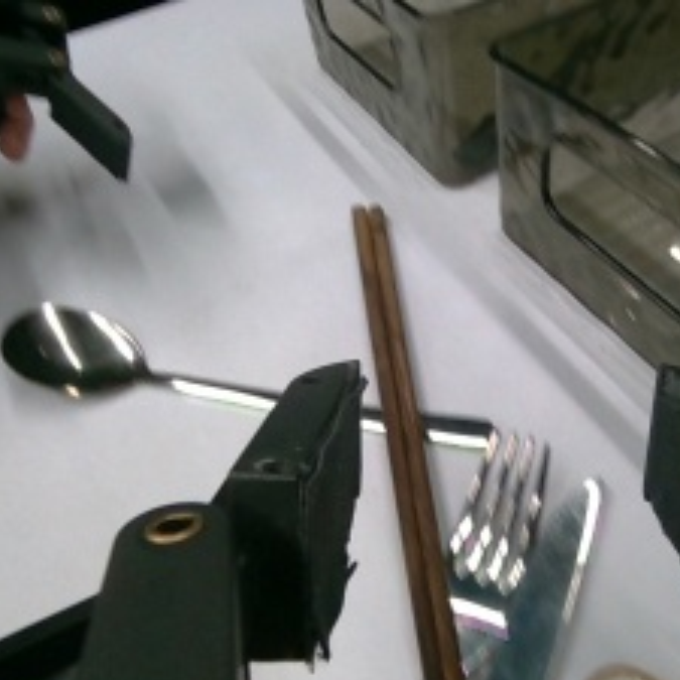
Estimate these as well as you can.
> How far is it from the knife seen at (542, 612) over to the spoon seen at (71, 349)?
18.9 centimetres.
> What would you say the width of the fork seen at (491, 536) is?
2.3 centimetres.
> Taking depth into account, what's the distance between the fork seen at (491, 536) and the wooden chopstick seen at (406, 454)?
3.6 centimetres.
